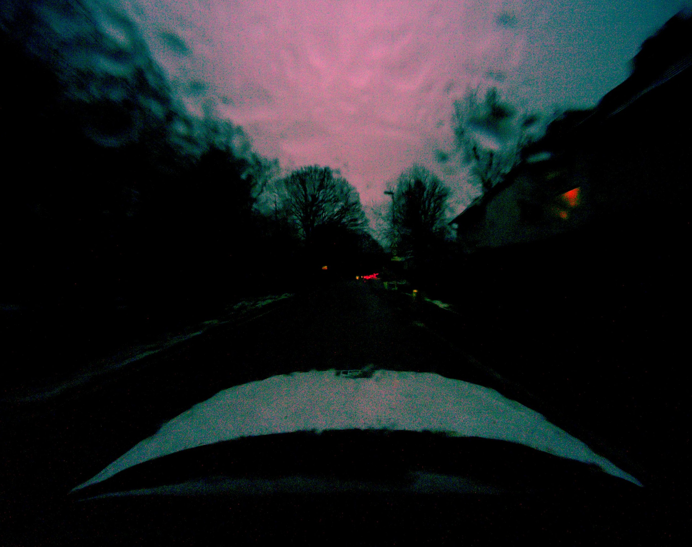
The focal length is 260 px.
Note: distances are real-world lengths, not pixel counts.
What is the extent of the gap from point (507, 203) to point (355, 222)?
80.1 ft

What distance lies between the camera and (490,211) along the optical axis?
43.9 ft

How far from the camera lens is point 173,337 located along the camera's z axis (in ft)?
21.4

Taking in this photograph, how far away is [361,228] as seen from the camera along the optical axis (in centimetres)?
4243

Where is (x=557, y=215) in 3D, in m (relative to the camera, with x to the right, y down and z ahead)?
(10.16, -2.73, 12.77)

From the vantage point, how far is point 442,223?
928 inches

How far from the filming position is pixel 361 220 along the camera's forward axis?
40.9 metres

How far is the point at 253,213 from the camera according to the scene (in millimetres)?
16065

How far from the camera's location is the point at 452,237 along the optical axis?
80.1 feet

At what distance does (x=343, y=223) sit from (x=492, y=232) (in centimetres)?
2571

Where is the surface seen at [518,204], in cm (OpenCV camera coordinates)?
(869, -344, 1338)

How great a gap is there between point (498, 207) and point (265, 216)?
55.0 feet

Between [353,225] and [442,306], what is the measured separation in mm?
27334

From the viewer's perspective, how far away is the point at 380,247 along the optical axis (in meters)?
20.2

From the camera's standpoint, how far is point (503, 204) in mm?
13385

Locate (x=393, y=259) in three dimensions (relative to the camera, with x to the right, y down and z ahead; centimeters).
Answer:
(327, -93, 2005)

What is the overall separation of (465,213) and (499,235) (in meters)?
2.37
